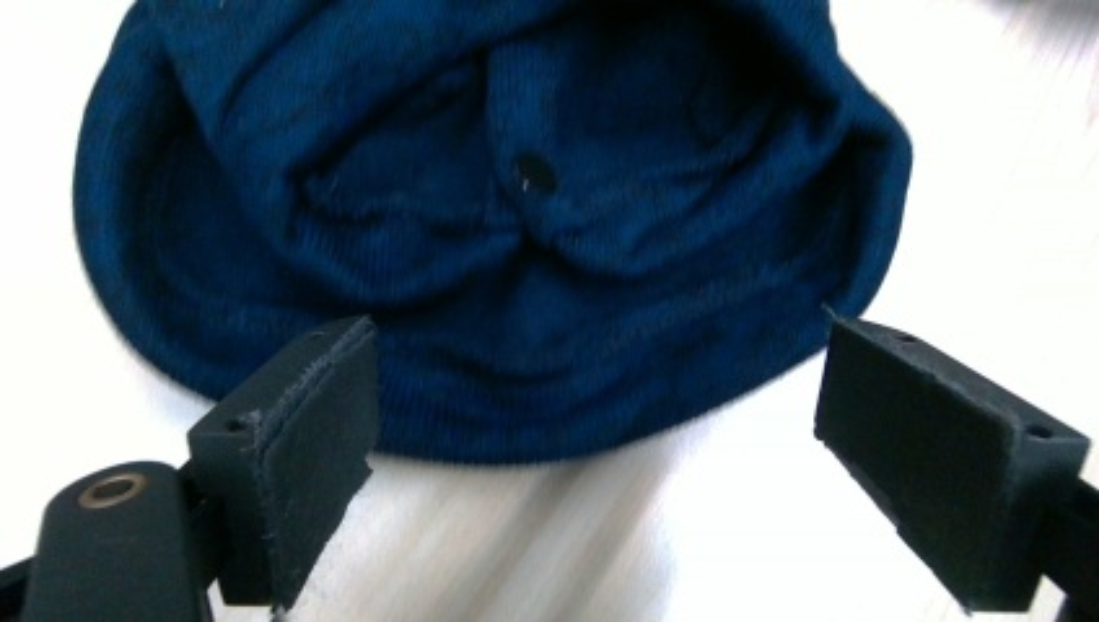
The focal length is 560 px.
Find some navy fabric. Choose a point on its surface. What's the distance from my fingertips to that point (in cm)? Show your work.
Where the fingertips would meet: pixel (597, 348), depth ≈ 11.4 cm
Navy fabric: pixel (506, 221), depth ≈ 12.9 cm
Forward = object depth − fingertip depth = 12.9 − 11.4 = 1.5 cm
Right of the fingertips ≈ -1.9 cm
Down from the fingertips ≈ -2.8 cm
Straight-line distance = √(forward² + right² + down²) = √(1.5² + (-1.9)² + (-2.8)²) = 3.7 cm
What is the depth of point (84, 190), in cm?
12.1
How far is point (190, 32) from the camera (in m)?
0.131
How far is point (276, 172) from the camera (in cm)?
12.4
